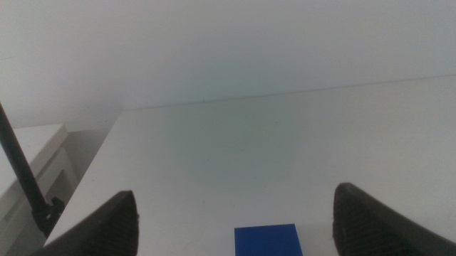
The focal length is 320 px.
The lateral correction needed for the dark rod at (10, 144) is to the left.
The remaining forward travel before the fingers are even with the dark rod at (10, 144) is 11.6 in.
